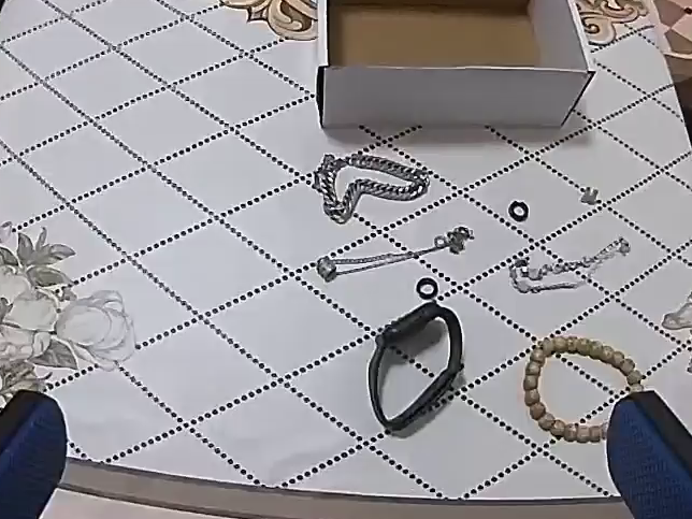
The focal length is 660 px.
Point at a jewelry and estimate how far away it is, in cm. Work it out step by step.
Location: (414, 178)
Opposite edges: (320, 194), (407, 164)
Size in the image = sqrt((407 - 320)**2 + (194 - 164)**2) = 92 px
Real size ~ 6.3 cm
Depth = focal length * real size / size in the image = 660 * 6.3 / 92 = 45.2 cm
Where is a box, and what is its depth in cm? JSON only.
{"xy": [432, 33], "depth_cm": 50.3}
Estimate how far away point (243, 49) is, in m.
0.494
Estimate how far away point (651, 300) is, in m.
0.414
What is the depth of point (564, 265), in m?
0.422
